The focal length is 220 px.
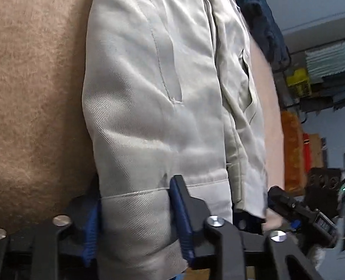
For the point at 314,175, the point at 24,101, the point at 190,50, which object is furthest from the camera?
the point at 314,175

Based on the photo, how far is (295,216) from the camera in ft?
0.85

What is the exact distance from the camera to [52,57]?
0.350 ft

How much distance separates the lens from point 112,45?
0.377 feet

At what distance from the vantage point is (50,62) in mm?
106

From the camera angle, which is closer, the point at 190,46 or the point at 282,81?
the point at 190,46

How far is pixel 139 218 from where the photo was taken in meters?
0.10

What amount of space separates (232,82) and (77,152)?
0.21m

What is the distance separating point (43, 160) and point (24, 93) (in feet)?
0.12

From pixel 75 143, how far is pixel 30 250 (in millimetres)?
69

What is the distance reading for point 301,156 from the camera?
1.93m

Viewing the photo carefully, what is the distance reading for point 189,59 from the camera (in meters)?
0.19

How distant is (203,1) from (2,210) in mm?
318

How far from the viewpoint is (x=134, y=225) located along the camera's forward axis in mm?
95

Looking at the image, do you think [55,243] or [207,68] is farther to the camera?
[207,68]

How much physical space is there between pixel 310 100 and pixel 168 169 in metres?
3.38

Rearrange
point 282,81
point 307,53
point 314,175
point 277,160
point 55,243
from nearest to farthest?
point 55,243
point 314,175
point 277,160
point 307,53
point 282,81

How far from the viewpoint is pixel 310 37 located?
2.24 m

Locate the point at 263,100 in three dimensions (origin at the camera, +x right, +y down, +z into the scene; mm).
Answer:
(239, -96, 521)

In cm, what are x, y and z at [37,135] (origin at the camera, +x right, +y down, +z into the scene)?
(-6.9, -0.2, 9.6)

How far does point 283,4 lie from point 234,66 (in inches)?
95.17

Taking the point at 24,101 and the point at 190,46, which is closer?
the point at 24,101

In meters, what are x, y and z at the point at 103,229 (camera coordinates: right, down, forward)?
(-0.032, 0.044, 0.096)
